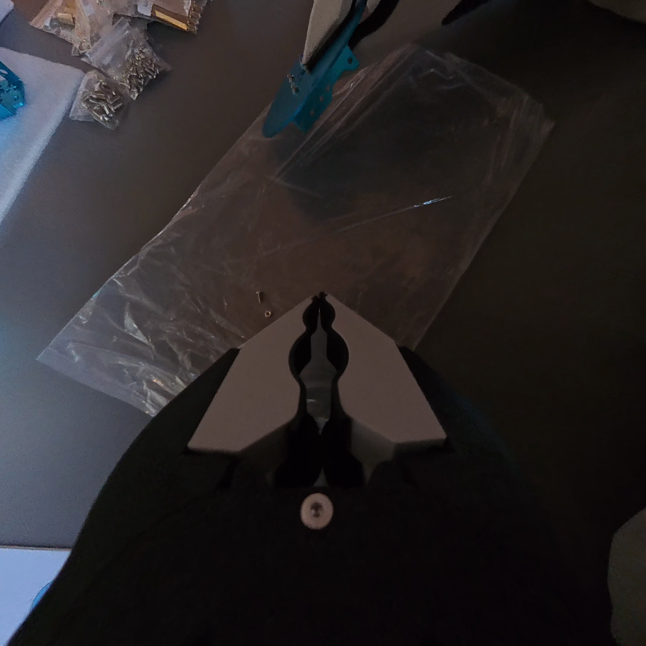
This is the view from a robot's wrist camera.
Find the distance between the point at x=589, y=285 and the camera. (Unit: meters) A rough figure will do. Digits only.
0.15
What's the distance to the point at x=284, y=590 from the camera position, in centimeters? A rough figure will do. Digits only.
4
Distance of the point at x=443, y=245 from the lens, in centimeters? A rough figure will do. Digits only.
17
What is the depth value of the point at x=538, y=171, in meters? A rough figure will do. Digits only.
0.17
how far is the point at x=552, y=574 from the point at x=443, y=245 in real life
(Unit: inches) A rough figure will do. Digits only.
6
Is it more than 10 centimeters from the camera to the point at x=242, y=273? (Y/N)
Y.
